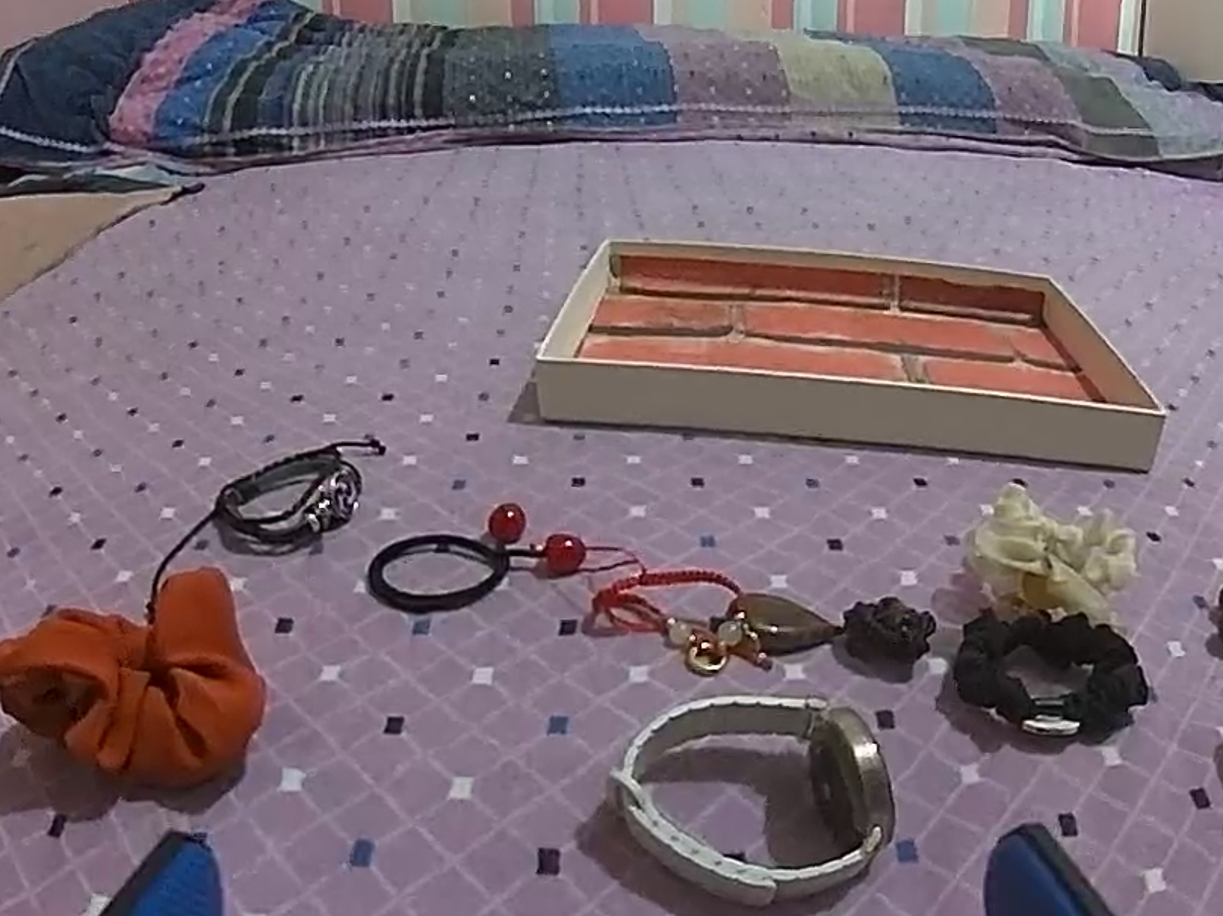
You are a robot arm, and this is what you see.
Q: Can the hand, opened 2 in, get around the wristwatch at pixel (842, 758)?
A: no
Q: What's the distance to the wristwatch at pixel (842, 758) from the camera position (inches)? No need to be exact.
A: 10
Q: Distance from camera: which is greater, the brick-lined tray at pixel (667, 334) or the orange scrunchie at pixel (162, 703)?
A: brick-lined tray
